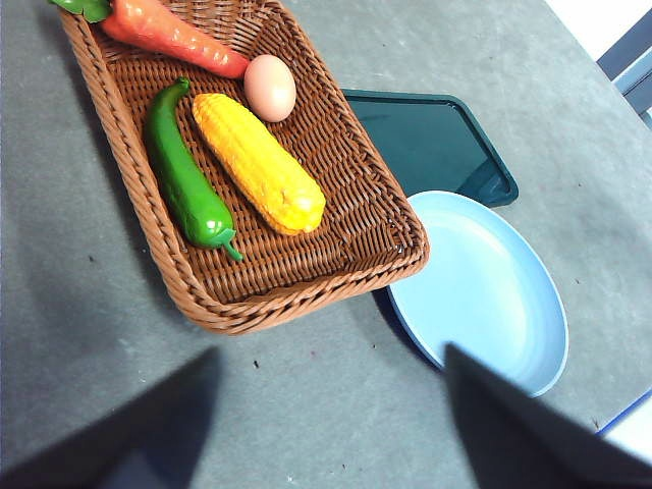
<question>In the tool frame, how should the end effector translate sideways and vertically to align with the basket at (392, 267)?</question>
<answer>40 millimetres right, 56 millimetres down</answer>
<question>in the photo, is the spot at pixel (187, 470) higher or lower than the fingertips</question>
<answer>lower</answer>
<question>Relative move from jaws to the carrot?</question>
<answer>121 millimetres left, 100 millimetres up, 280 millimetres forward</answer>
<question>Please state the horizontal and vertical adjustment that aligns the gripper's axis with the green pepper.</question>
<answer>98 millimetres left, 3 millimetres up</answer>
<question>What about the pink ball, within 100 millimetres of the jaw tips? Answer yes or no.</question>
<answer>no</answer>
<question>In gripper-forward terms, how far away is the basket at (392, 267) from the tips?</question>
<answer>190 millimetres</answer>
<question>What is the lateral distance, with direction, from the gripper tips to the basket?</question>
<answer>40 millimetres right</answer>
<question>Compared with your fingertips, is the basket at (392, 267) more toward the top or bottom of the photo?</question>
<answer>top</answer>
